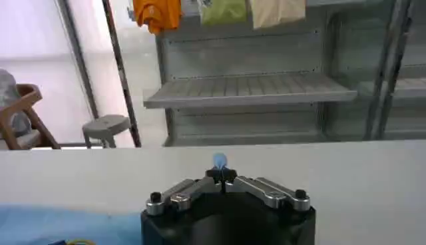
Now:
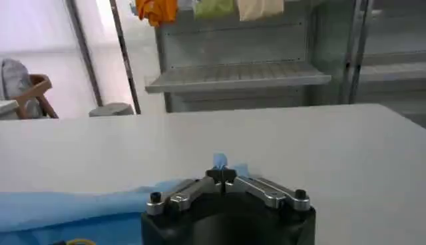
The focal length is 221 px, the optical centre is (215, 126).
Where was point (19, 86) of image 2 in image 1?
[5, 98]
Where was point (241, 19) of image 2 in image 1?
[255, 26]
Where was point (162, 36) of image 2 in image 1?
[164, 44]
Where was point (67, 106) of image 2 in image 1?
[60, 118]
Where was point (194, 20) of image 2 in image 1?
[200, 27]
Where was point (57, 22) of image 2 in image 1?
[50, 29]
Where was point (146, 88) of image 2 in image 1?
[145, 103]
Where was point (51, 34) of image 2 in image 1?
[43, 41]
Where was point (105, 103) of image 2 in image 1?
[101, 115]
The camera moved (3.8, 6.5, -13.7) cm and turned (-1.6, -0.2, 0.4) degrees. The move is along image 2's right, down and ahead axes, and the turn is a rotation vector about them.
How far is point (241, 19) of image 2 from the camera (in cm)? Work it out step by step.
Match in image 1: (255, 26)
Lens distortion: small
With the camera's turn undone = (255, 26) rotated by (1.6, 0.2, -0.4) degrees = (256, 18)
Shift in x = 256 − 241 = 15 px
Pixels from centre = 256 − 215 = 41 px
Depth = (focal length × move right − pixels from centre × move ahead) ÷ shift = (221 × 3.8 − 41 × (-13.7)) ÷ 15 = (839.8 − (-561.7)) ÷ 15 = 1401.5 ÷ 15 = 93.4 cm
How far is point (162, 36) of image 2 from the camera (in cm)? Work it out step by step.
Match in image 1: (164, 44)
Lens distortion: small
With the camera's turn undone = (164, 44) rotated by (1.6, 0.2, -0.4) degrees = (164, 37)
Shift in x = 164 − 162 = 2 px, too small to triangulate
Estimated depth ≈ 135.7 cm
